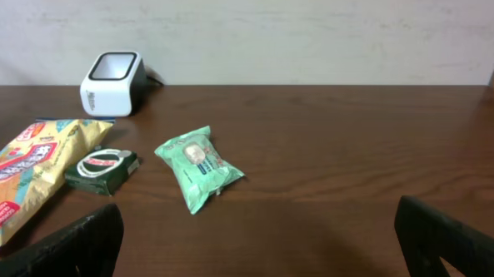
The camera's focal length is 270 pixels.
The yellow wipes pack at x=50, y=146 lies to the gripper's left.
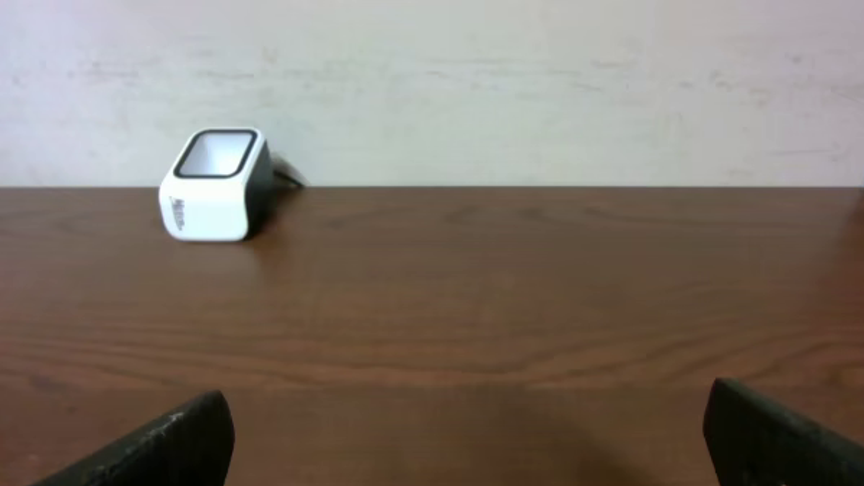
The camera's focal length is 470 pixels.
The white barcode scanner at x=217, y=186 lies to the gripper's left.
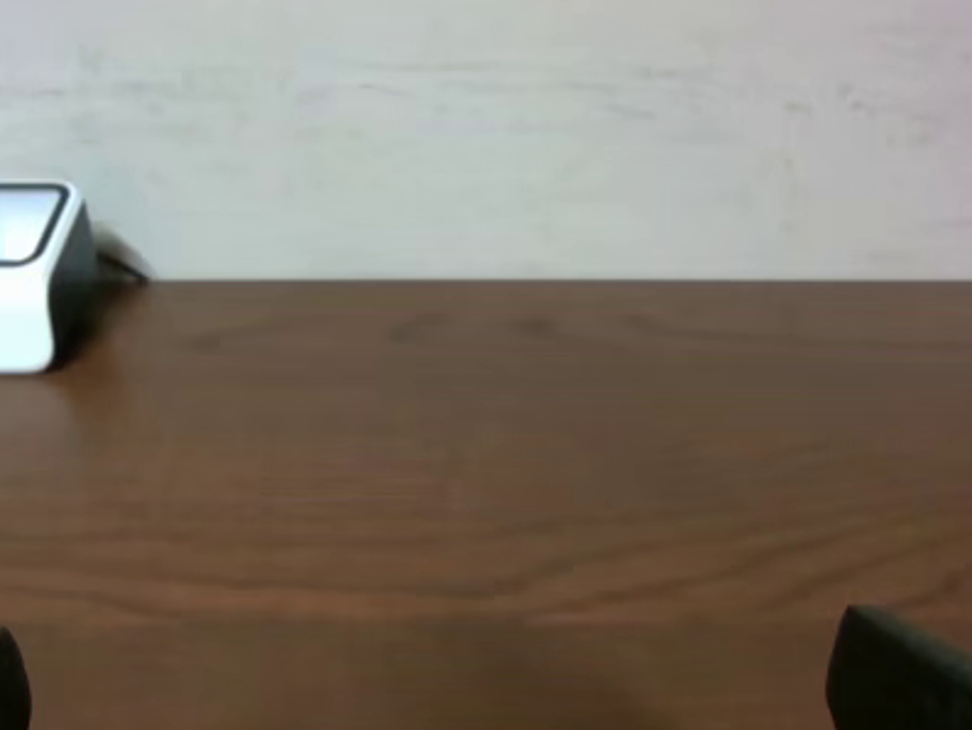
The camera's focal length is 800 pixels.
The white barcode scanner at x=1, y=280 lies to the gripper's left.
